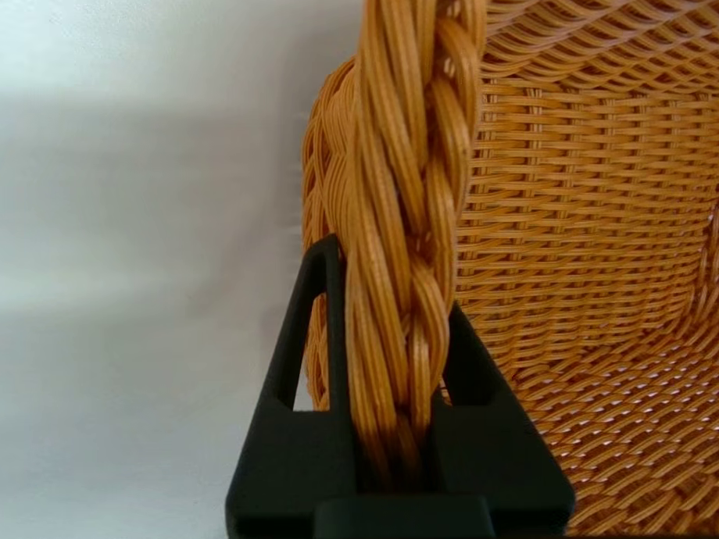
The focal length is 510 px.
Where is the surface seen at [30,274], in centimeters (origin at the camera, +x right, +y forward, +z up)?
(-8.7, 12.8, -0.1)

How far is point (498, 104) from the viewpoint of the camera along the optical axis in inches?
6.66

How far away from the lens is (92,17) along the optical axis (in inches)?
4.70

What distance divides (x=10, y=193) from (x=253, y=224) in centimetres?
6.5

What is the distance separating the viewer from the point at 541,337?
21.2 cm

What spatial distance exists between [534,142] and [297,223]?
3.46 inches

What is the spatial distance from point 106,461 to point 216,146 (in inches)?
4.09

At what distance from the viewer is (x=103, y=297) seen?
13.9 centimetres

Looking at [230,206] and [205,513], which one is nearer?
[230,206]

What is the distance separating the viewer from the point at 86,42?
0.120 m

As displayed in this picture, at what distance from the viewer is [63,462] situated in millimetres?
146

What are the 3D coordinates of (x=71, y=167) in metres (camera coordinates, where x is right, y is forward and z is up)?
(-0.075, 0.126, 0.026)

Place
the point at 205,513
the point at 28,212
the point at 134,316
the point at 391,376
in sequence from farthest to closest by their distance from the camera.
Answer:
the point at 205,513 → the point at 134,316 → the point at 28,212 → the point at 391,376

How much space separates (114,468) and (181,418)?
0.99 inches

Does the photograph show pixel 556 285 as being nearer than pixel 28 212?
No

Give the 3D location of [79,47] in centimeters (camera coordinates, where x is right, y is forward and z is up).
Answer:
(-6.9, 12.0, 5.5)

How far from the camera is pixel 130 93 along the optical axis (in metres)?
0.128

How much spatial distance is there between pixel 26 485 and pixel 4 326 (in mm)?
51

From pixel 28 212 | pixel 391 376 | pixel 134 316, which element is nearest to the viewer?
pixel 391 376

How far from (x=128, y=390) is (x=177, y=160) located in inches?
2.82

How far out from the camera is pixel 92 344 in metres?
0.141

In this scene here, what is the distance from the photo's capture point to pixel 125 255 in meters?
0.139

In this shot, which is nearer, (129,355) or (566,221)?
(129,355)
